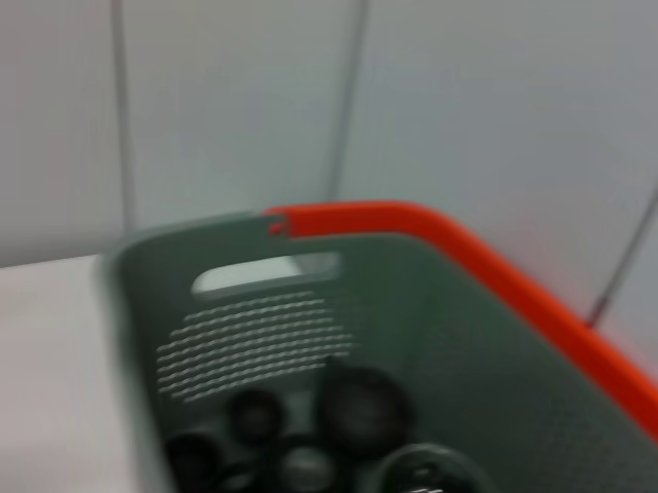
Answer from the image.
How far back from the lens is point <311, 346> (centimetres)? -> 50.8 cm
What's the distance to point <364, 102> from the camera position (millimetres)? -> 661 mm
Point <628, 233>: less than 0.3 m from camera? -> no
